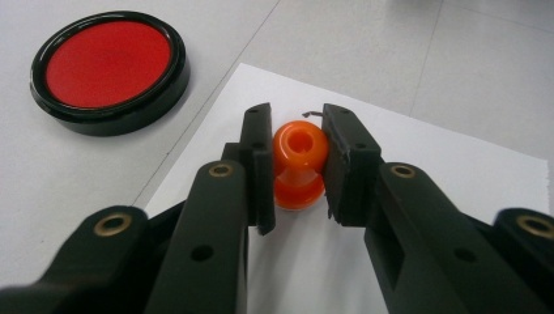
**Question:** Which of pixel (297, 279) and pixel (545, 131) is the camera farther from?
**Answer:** pixel (545, 131)

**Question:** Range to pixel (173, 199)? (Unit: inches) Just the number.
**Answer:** 4.5

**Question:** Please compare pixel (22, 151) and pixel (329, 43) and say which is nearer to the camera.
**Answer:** pixel (22, 151)

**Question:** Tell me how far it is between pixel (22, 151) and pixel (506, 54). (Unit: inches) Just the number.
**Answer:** 9.7

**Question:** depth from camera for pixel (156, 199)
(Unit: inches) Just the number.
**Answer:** 4.5

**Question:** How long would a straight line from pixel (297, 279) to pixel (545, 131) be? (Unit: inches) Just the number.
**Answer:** 5.4

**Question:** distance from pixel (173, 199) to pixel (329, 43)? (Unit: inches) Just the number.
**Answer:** 4.5

